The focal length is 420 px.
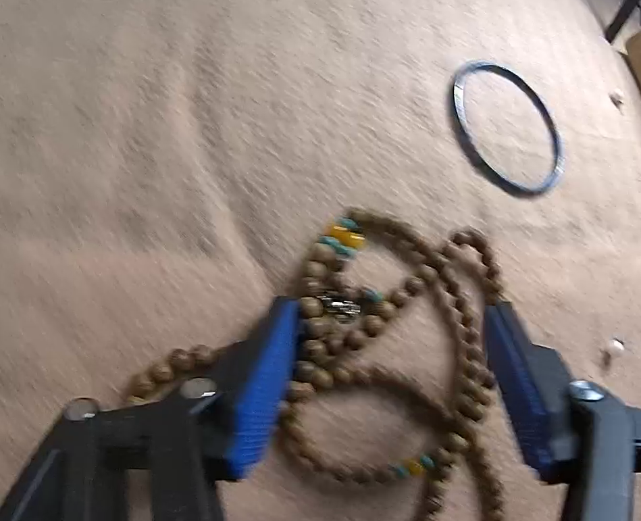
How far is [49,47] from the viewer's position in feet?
0.37

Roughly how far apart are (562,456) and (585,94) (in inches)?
9.51

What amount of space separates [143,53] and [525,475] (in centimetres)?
22.0

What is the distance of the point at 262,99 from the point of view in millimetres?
138

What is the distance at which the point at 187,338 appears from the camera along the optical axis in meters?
0.12

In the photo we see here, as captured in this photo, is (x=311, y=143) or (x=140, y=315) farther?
(x=311, y=143)

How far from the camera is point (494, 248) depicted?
0.521ft

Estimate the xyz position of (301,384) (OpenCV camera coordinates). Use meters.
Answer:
(-0.006, 0.037, 0.122)

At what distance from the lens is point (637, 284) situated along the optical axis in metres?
0.19

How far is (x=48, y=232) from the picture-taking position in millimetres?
107

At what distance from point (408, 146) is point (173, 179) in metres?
0.09

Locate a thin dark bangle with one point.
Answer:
[506,128]

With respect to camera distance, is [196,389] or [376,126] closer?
[196,389]

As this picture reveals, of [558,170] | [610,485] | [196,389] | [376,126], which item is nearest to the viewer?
[610,485]

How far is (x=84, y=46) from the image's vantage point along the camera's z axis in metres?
0.12

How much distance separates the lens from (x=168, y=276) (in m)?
0.12

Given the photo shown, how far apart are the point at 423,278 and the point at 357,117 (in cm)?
6.5

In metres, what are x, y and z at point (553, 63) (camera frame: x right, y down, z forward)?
(0.141, -0.119, 0.205)
